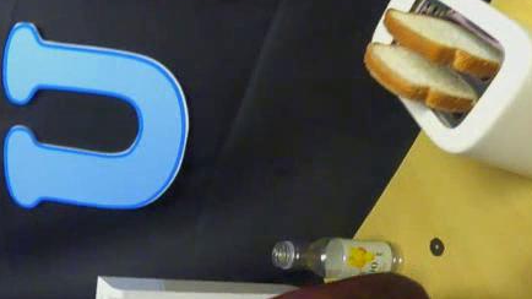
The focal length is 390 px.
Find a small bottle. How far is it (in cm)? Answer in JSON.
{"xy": [336, 256], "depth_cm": 50.8}
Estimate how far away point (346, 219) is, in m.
0.685
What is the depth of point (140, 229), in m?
0.627
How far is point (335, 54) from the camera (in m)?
0.526
